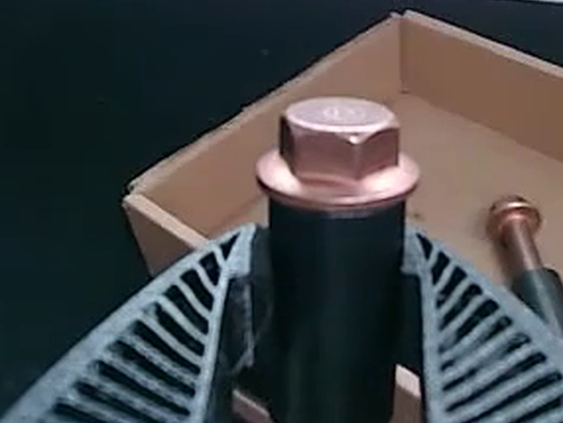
Query: Along the optical axis, what's the offset from the point at x=437, y=16 to the point at x=6, y=12, in cm?
Result: 10.0
Query: The point at x=58, y=217 or the point at x=335, y=38, which one's closer?
Result: point at x=58, y=217
Query: Looking at this photo, is the point at x=30, y=343 farther from the camera than the point at x=398, y=268? (Y/N)
Result: Y
Query: Give me the depth of the point at x=63, y=52. Give it in cm.
Result: 53.7
